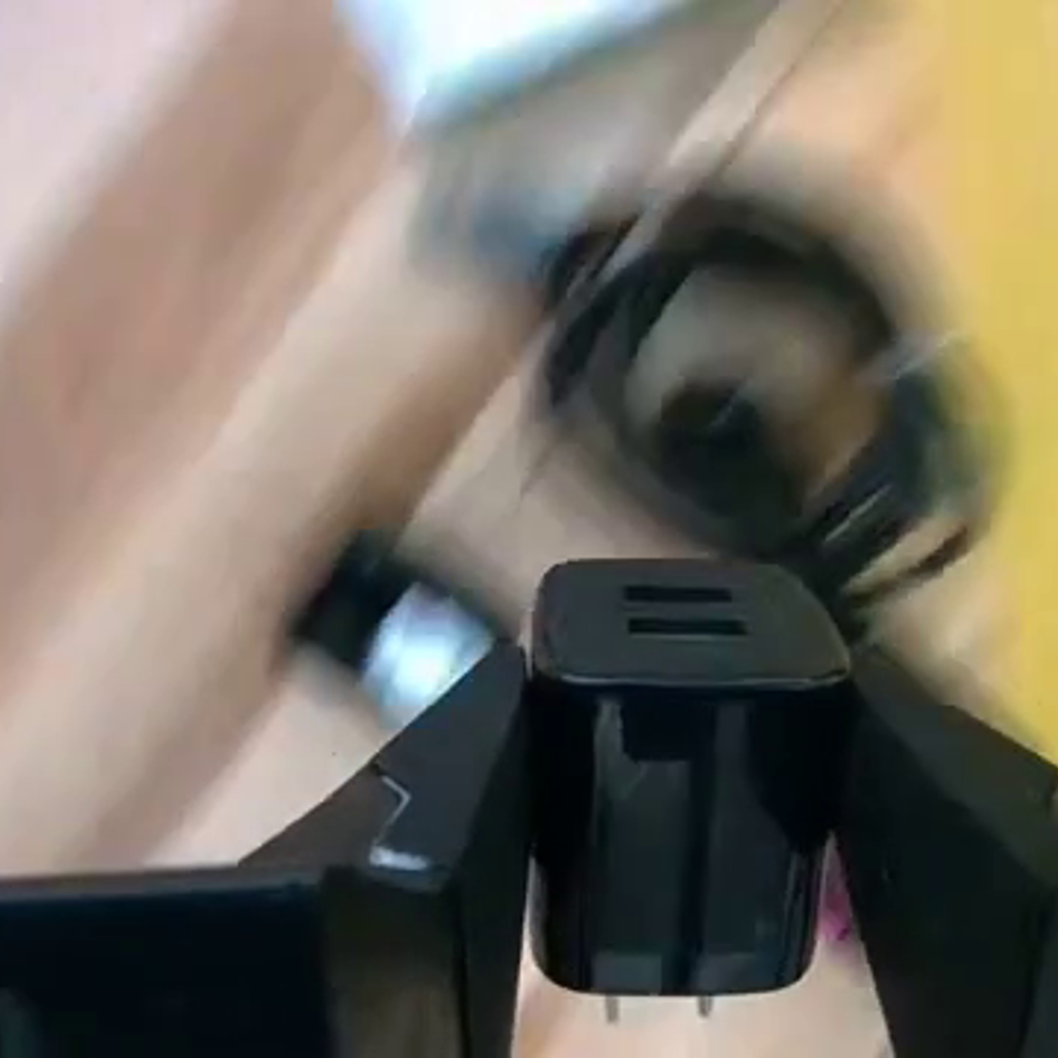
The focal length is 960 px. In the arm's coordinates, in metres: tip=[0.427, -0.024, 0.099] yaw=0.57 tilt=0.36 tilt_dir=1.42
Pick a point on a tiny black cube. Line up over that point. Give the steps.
Tiny black cube: pixel (674, 771)
Going straight down, the gripper lands at: (708, 704)
Error right in the picture ≈ -0.011 m
Error up in the picture ≈ 0.000 m
Picture right, in the arm's axes = (cos(yaw), sin(yaw)) = (cos(0.57), sin(0.57)) = (0.842, 0.540)
Picture up, in the arm's axes = (-sin(yaw), cos(yaw)) = (-0.540, 0.842)
Move = error right * picture right + error up * picture up = -0.011 * (0.842, 0.540) + 0.000 * (-0.540, 0.842) = (-0.009, -0.006) m
Goal = tip + move = (0.427, -0.024) + (-0.009, -0.006) = (0.418, -0.030) m
Distance to move = sqrt((-0.009)^2 + (-0.006)^2) = 0.011 m
Lined up before moving (within 0.02 m)? 0.011 < 0.02, so yes
